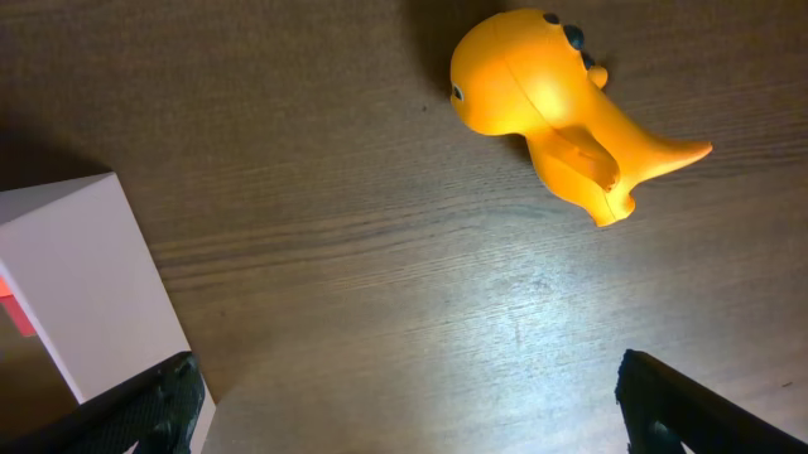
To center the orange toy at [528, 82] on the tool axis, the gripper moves 6 cm right and 5 cm up.
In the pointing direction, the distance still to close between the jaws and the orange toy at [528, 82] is 14 cm.
